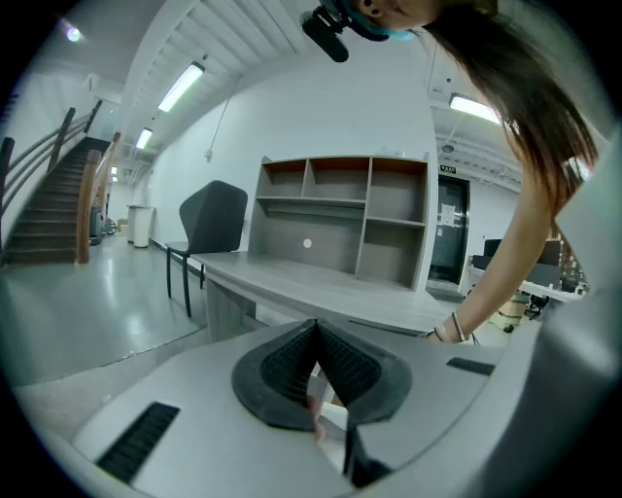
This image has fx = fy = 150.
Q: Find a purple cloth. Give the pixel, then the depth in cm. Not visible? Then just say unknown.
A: unknown
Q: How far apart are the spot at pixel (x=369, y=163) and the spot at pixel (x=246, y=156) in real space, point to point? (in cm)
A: Best guess: 95.5 centimeters.
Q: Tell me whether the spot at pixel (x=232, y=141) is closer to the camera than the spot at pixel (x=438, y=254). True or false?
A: True.
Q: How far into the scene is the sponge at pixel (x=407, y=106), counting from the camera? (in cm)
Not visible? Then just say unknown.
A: unknown
